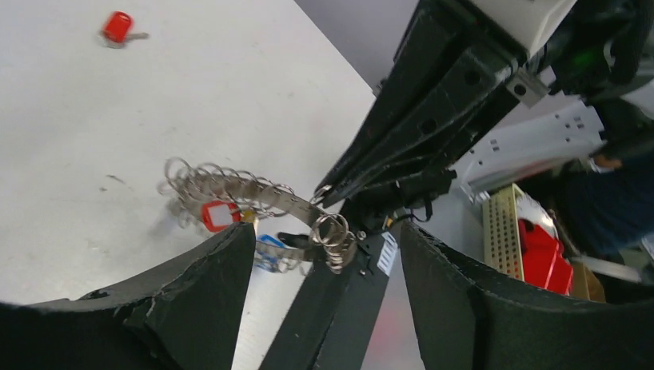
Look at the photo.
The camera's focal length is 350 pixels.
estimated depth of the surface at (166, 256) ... 13 inches
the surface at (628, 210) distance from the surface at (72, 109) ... 71 inches
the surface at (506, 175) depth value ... 31 inches
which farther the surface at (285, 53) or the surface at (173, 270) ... the surface at (285, 53)
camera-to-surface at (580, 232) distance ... 61 inches
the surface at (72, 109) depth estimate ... 13 inches
